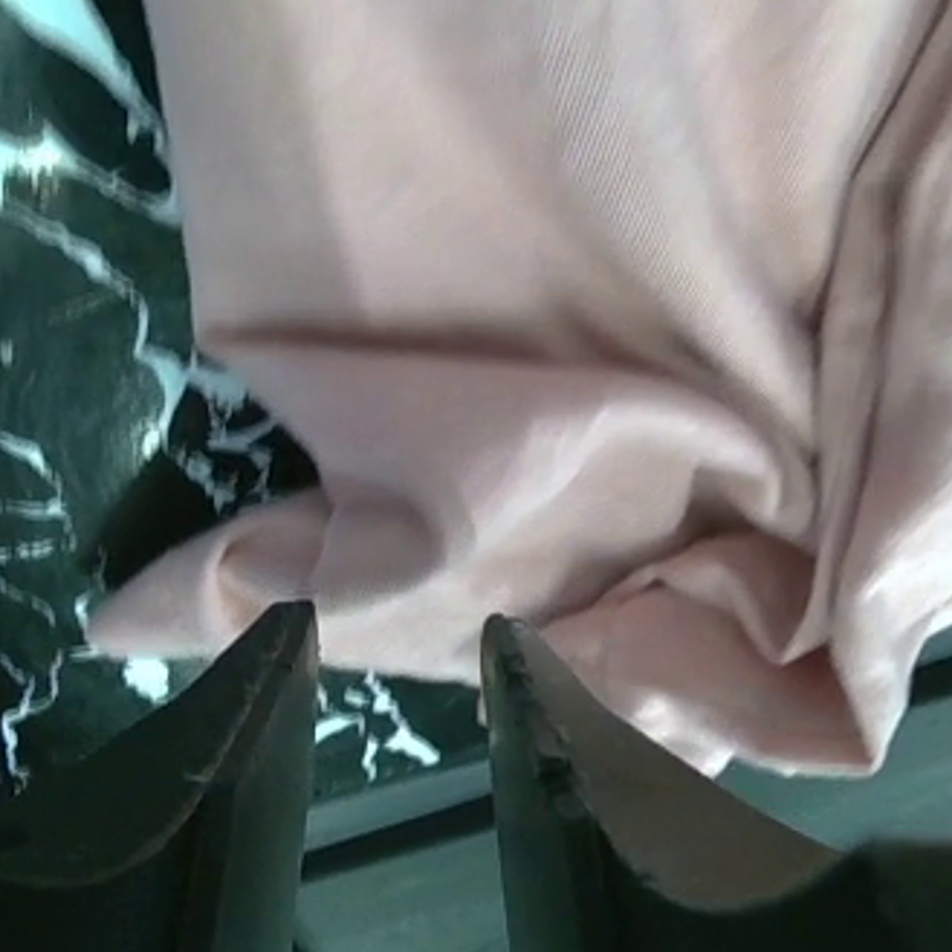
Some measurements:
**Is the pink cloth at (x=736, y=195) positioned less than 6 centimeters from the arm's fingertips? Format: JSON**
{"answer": false}

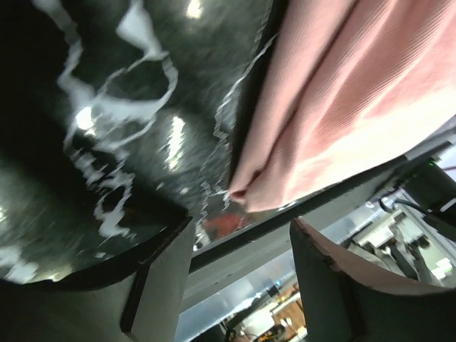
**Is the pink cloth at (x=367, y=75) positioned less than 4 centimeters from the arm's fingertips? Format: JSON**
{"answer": false}

